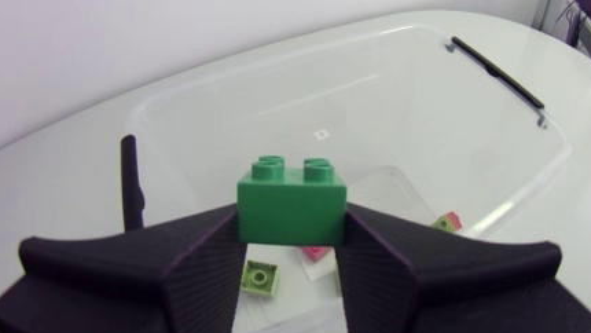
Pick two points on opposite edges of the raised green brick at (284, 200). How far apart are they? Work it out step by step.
Actual size ≈ 3.4 cm
Edges: (236, 199), (346, 202)
Size in pixels = √((346 - 236)² + (202 - 199)²) = 110 px
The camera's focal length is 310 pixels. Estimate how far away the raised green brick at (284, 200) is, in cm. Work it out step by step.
Depth = focal length · actual size / size in pixels = 310 · 3.4 / 110 = 9.6 cm
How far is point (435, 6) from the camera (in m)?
0.740
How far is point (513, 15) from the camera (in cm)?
93.0
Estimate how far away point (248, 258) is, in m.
0.302
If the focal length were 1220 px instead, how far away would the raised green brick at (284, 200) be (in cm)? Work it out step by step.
Depth = focal length · actual size / size in pixels = 1220 · 3.4 / 110 = 37.7 cm
